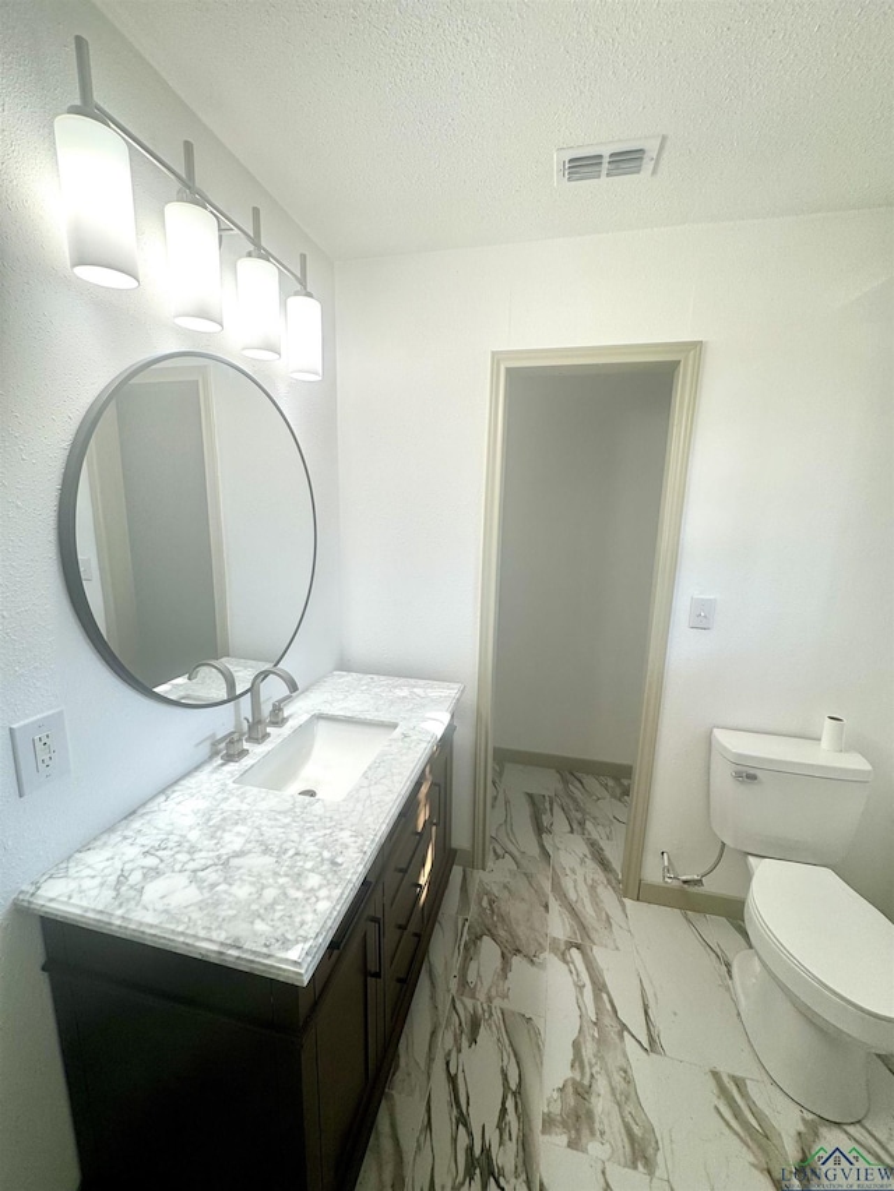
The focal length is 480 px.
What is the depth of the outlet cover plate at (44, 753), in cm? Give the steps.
Edges: (61, 710), (20, 797)
Actual span ~ 17.6 cm
Span in the image = sqrt((61 - 20)**2 + (797 - 710)**2) = 96 px
Depth = focal length * actual span / span in the image = 480 * 17.6 / 96 = 88.0 cm
